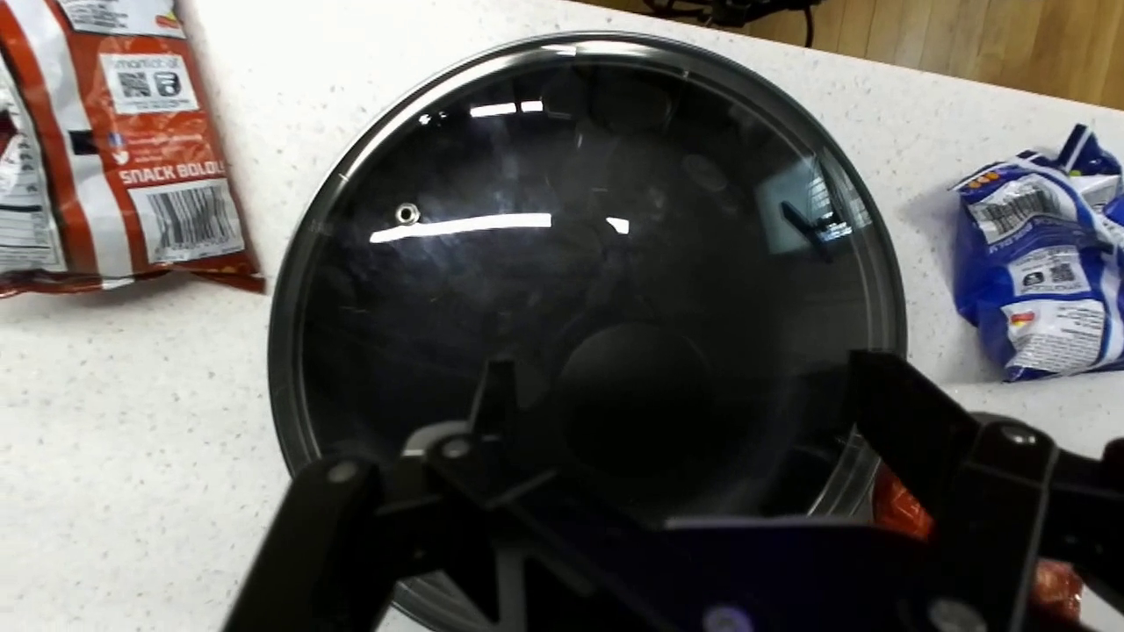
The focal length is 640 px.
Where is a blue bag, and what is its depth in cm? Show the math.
Pixel: (1040, 222)
Opposite edges: (1038, 154), (1039, 378)
Span in pixels = sqrt((1039 - 1038)**2 + (378 - 154)**2) = 224 px
Physical span ~ 11.4 cm
Depth = focal length * physical span / span in pixels = 640 * 11.4 / 224 = 32.6 cm
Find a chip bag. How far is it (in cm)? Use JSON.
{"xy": [118, 207], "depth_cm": 25.9}
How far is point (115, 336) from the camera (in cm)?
31.0
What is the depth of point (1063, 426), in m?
0.390
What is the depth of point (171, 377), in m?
0.316
